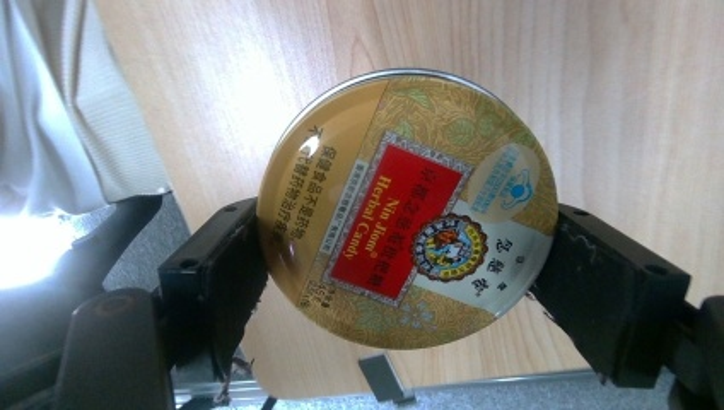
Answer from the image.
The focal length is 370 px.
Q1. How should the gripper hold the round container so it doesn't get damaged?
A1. Grip opposite sides of the rim, gently but firmly.

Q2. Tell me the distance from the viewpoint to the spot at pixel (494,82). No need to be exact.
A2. 19 centimetres

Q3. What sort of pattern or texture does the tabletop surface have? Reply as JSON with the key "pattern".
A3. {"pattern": "light wood grain"}

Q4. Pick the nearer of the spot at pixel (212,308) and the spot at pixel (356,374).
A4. The spot at pixel (212,308)

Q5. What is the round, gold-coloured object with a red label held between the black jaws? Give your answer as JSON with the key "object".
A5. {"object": "a tin of Nin Jiom Herbal Candy"}

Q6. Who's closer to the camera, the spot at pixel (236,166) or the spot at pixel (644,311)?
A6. The spot at pixel (644,311)

